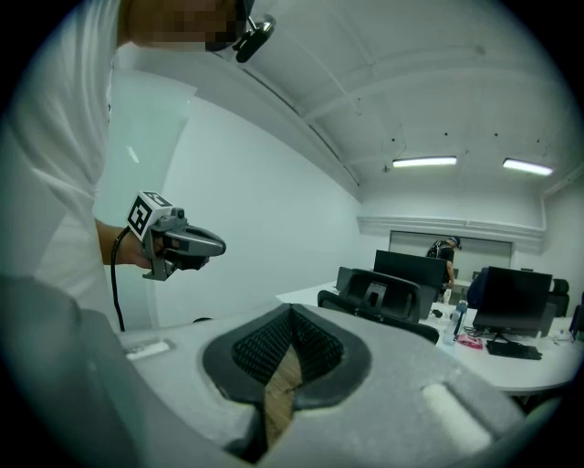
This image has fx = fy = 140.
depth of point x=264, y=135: 5.7 ft
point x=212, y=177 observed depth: 4.4 ft
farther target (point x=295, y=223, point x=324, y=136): point x=324, y=136
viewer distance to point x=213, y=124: 4.1 ft
